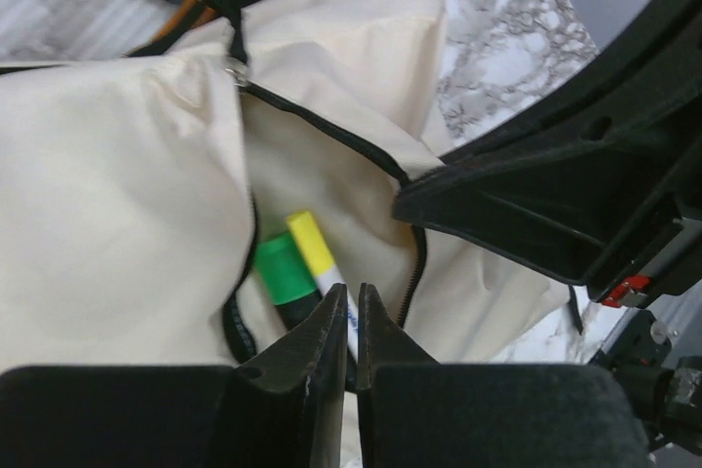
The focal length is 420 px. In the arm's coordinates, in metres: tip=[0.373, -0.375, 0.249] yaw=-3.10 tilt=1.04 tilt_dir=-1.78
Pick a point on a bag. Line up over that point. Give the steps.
Bag: at (125, 151)
Going straight down, the gripper lands at: (297, 291)
Error right in the picture ~ -0.085 m
Error up in the picture ~ 0.068 m
Picture right, in the arm's axes = (cos(yaw), sin(yaw)) = (cos(-3.10), sin(-3.10)) = (-0.999, -0.042)
Picture up, in the arm's axes = (-sin(yaw), cos(yaw)) = (0.042, -0.999)
Move = error right * picture right + error up * picture up = -0.085 * (-0.999, -0.042) + 0.068 * (0.042, -0.999) = (0.088, -0.064) m
Goal = tip + move = (0.373, -0.375) + (0.088, -0.064) = (0.461, -0.439) m
Distance to move = sqrt(0.088**2 + (-0.064)**2) = 0.109 m
Lined up to begin with (within 0.02 m)? 0.109 >= 0.02, so no
